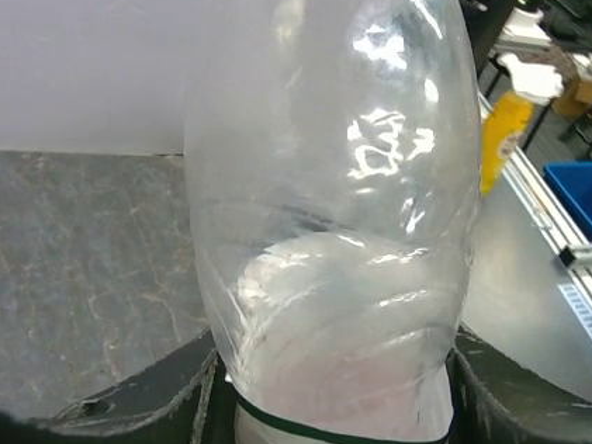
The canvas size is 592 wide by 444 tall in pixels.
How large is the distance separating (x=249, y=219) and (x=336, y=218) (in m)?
0.014

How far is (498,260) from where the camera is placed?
0.809 meters

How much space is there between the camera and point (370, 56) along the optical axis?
0.081 meters

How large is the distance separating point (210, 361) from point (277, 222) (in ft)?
0.095

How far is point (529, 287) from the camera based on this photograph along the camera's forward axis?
2.580 feet

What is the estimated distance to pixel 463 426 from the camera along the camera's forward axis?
0.293 feet

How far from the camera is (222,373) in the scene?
10.0cm

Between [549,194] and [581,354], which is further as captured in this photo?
[549,194]

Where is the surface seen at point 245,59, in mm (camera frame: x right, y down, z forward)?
(-7, -24, 82)

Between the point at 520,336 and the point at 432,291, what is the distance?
708mm

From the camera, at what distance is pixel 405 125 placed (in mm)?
82

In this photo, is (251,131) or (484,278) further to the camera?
(484,278)

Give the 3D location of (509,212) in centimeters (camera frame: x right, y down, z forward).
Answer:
(36.0, -1.6, 89.9)

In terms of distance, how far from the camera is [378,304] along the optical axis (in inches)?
3.17

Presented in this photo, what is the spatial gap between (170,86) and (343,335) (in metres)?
0.758

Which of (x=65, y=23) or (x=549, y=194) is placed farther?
(x=549, y=194)

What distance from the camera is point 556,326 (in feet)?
2.443

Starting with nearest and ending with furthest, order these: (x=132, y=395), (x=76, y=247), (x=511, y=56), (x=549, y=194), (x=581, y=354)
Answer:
1. (x=132, y=395)
2. (x=76, y=247)
3. (x=581, y=354)
4. (x=511, y=56)
5. (x=549, y=194)

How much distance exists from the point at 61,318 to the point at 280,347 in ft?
1.877

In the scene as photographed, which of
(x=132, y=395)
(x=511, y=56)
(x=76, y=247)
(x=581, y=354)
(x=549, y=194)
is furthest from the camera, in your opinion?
(x=549, y=194)

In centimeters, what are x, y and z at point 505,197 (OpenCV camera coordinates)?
(36.2, -4.3, 92.5)

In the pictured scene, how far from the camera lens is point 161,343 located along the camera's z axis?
59.7 cm

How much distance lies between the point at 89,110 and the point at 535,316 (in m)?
0.684
